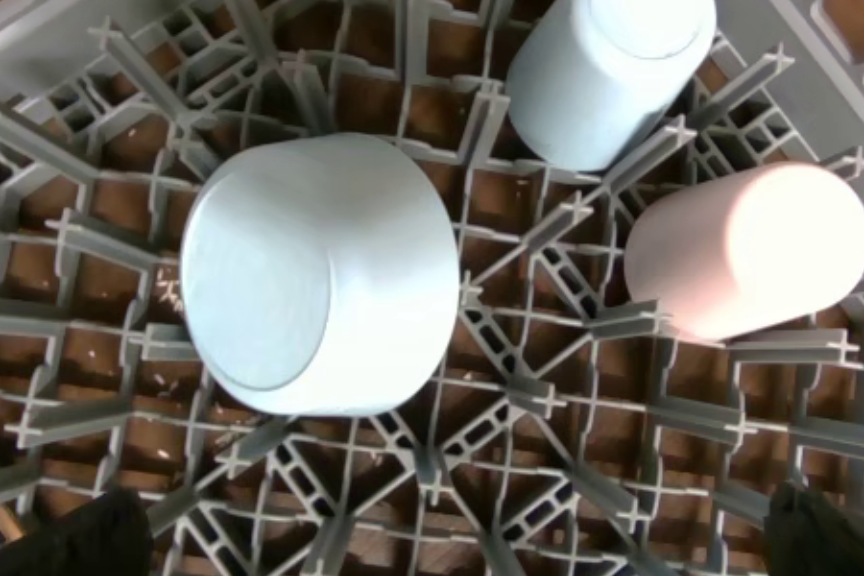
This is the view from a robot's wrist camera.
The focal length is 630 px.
- From the camera's point of view, which is nearer: the bowl at (x=321, y=275) or the pale cup at (x=607, y=56)?
(A) the pale cup (B) the bowl
- B
- What is the distance between the camera and the white cup at (x=747, y=248)?
(A) 22 cm (B) 12 cm (C) 40 cm (D) 72 cm
- A
- Estimate the bowl at (x=321, y=275)'s real width, not how big it looks in the image.
(A) 11 cm (B) 6 cm
- A
